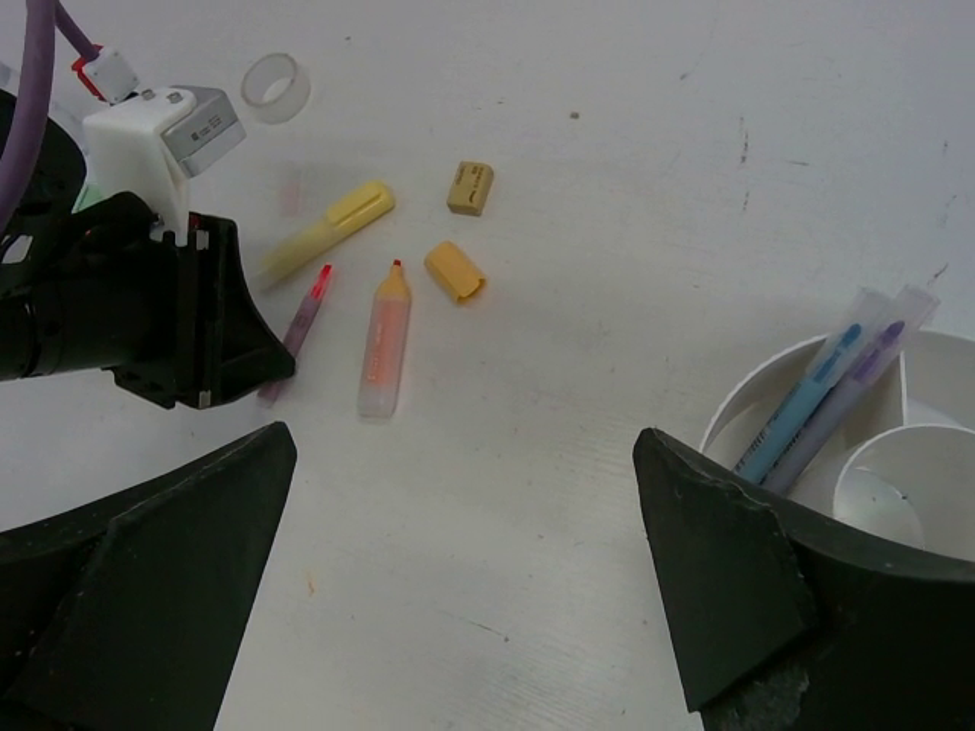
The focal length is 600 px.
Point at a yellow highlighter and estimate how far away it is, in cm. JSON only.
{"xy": [367, 201], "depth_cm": 40.2}
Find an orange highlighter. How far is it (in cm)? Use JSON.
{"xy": [390, 305], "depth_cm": 37.9}
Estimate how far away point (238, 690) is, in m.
0.345
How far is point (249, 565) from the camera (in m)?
0.125
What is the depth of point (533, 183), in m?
0.392
